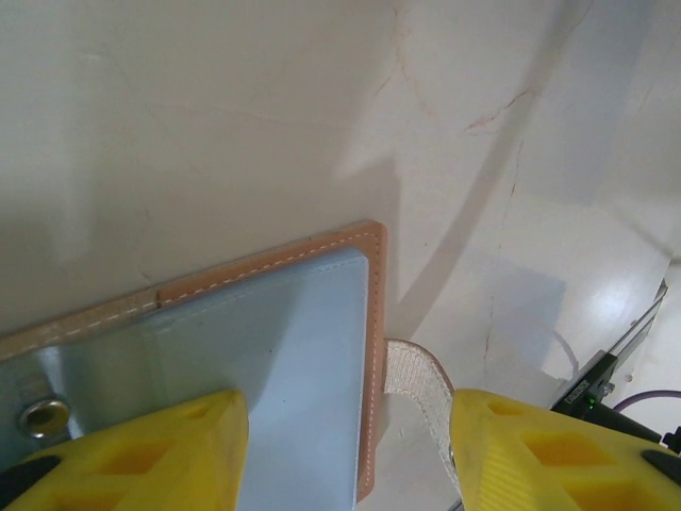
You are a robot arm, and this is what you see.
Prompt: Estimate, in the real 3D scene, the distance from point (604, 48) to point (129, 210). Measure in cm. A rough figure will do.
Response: Around 19cm, point to point.

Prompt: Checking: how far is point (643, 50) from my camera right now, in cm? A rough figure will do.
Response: About 20cm.

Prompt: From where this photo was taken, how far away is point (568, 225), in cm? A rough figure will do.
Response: It's about 21cm away.

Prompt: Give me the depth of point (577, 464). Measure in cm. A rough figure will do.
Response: Approximately 7cm.

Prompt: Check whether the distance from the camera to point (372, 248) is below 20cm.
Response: Yes

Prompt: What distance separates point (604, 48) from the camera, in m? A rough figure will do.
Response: 0.17m.

